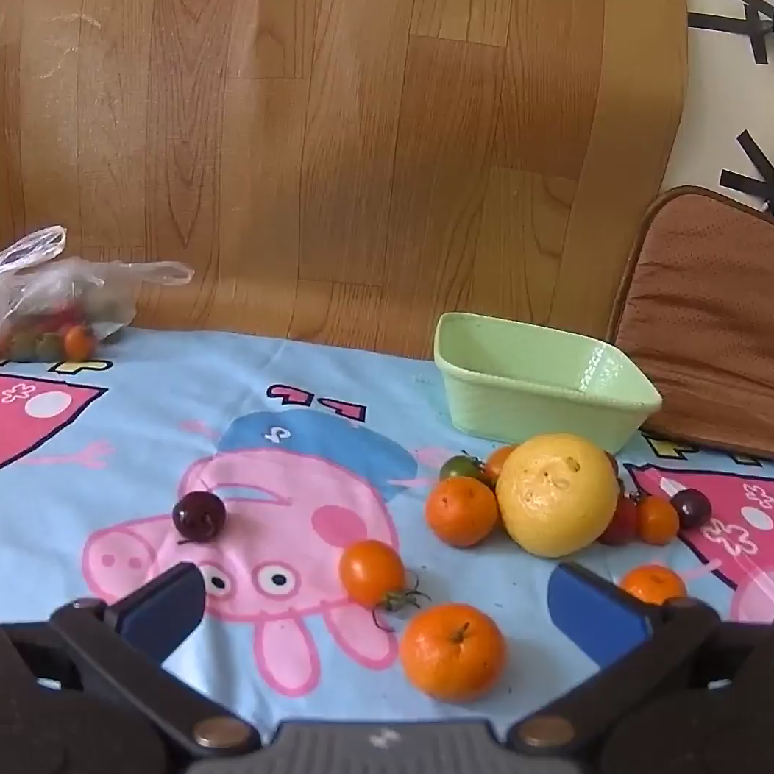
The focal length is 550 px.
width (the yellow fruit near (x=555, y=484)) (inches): 2.5
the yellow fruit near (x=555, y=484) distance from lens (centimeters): 26.5
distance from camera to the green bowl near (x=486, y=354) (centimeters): 51.0
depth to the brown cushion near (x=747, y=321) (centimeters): 50.6
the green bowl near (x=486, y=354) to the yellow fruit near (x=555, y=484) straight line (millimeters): 266
